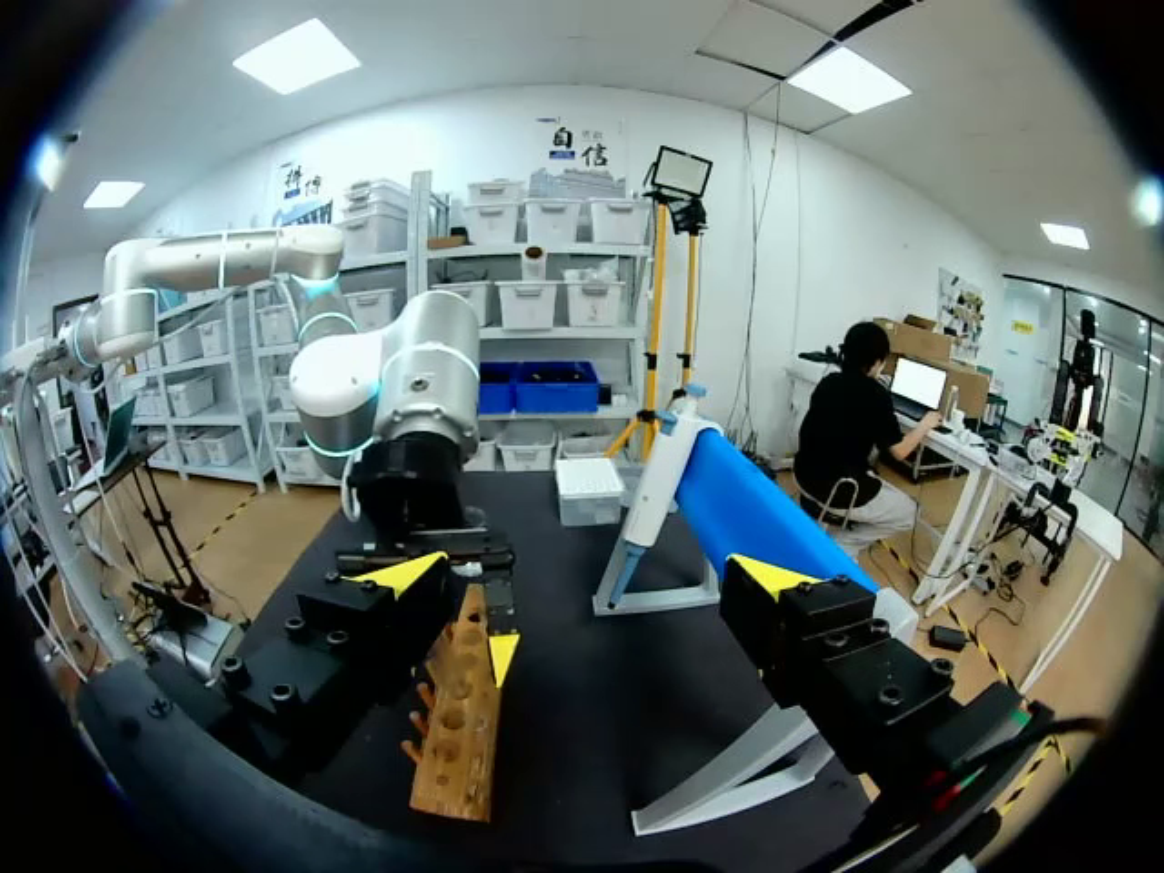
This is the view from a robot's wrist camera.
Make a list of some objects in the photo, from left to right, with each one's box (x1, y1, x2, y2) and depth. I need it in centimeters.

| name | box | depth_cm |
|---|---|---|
| white storage bin | [256, 306, 296, 346] | 162.9 |
| white storage bin | [336, 202, 407, 256] | 156.0 |
| white storage bin | [346, 289, 395, 333] | 170.3 |
| white storage bin | [429, 280, 491, 327] | 175.9 |
| white storage bin | [464, 202, 518, 246] | 170.2 |
| white storage bin | [464, 440, 497, 471] | 207.1 |
| white storage bin | [467, 180, 526, 204] | 165.2 |
| blue storage bin | [478, 362, 517, 415] | 184.6 |
| white storage bin | [497, 282, 557, 329] | 170.8 |
| white storage bin | [497, 422, 557, 471] | 204.3 |
| blue storage bin | [515, 362, 598, 413] | 185.0 |
| white storage bin | [526, 198, 582, 247] | 168.7 |
| white storage bin | [555, 458, 624, 527] | 61.5 |
| white storage bin | [567, 282, 624, 326] | 178.8 |
| white storage bin | [591, 198, 651, 246] | 167.2 |

